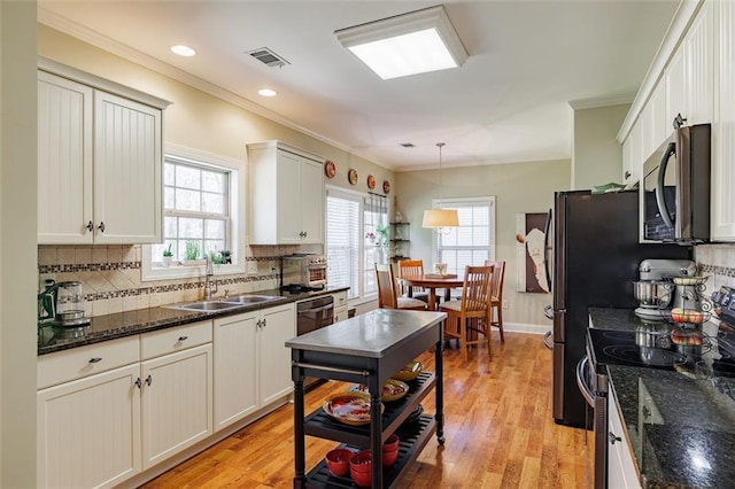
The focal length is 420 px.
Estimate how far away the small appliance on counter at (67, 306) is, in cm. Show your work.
Edge pixels: (37, 317), (90, 317)
Real size ≈ 28.2 cm
Size in pixels = 90 - 37 = 53 px
Distance from the camera = focal length * real size / size in pixels = 420 * 28.2 / 53 = 223.5 cm
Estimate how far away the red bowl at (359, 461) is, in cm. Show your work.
Edge pixels: (361, 450), (360, 472)
Real size ≈ 11.2 cm
Size in pixels = sqrt((361 - 360)^2 + (472 - 450)^2) = 22 px
Distance from the camera = focal length * real size / size in pixels = 420 * 11.2 / 22 = 213.8 cm
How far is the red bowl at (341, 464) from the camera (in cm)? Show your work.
Edge pixels: (325, 455), (354, 455)
Real size ≈ 14.6 cm
Size in pixels = 354 - 325 = 29 px
Distance from the camera = focal length * real size / size in pixels = 420 * 14.6 / 29 = 211.4 cm
